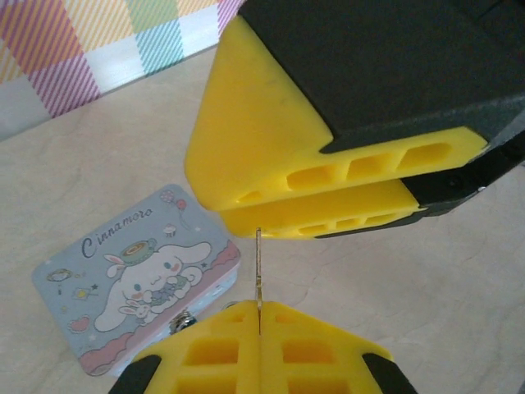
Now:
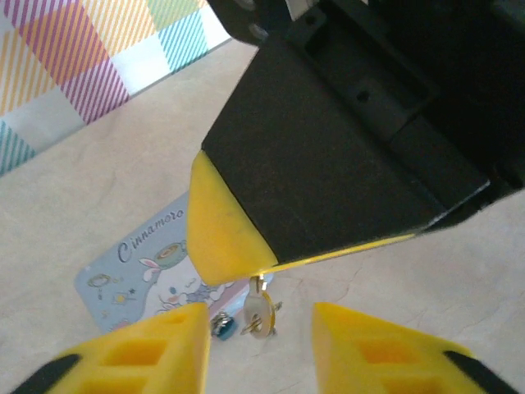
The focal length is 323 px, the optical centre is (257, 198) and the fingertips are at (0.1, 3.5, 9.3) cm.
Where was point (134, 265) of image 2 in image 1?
[98, 261]
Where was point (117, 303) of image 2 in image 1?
[78, 298]
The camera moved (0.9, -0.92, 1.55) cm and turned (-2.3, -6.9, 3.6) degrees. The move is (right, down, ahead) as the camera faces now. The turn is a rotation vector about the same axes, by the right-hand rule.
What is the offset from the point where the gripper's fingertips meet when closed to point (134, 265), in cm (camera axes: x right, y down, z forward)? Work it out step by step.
In image 1: (98, 261)
Lens distortion: small
With the camera's turn undone = (98, 261) rotated by (2.3, 6.9, -3.6) degrees = (148, 253)
Shift in x = 148 − 134 = 14 px
Pixels from centre = 148 − 257 = -109 px
Depth = (focal length × move right − pixels from centre × move ahead) ÷ shift = (323 × 0.9 − (-109) × 1.55) ÷ 14 = (290.7 − (-168.95)) ÷ 14 = 459.65 ÷ 14 = 32.8 cm
Right of the camera = (x − centre x) × depth ÷ focal length = (134 − 257) × 32.8 ÷ 323 = -12.5 cm
Down from the camera = (y − centre y) × depth ÷ focal length = (265 − 198) × 32.8 ÷ 323 = 6.8 cm
Offset = (right, down, depth) − fingertips = (-12.5, 6.8, 32.8) − (0.1, 3.5, 9.3) = (-12.6, 3.3, 23.5) cm
Between the fingers? no
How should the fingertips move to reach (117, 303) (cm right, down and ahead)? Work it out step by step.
In image 1: (78, 298)
Lens distortion: small
With the camera's turn undone = (78, 298) rotated by (2.3, 6.9, -3.6) degrees = (133, 288)
Shift in x = 133 − 117 = 16 px
Pixels from centre = 133 − 257 = -124 px
Depth = (focal length × move right − pixels from centre × move ahead) ÷ shift = (323 × 0.9 − (-124) × 1.55) ÷ 16 = (290.7 − (-192.2)) ÷ 16 = 482.9 ÷ 16 = 30.2 cm
Right of the camera = (x − centre x) × depth ÷ focal length = (117 − 257) × 30.2 ÷ 323 = -13.1 cm
Down from the camera = (y − centre y) × depth ÷ focal length = (303 − 198) × 30.2 ÷ 323 = 9.8 cm
Offset = (right, down, depth) − fingertips = (-13.1, 9.8, 30.2) − (0.1, 3.5, 9.3) = (-13.2, 6.3, 20.9) cm
Between the fingers? no
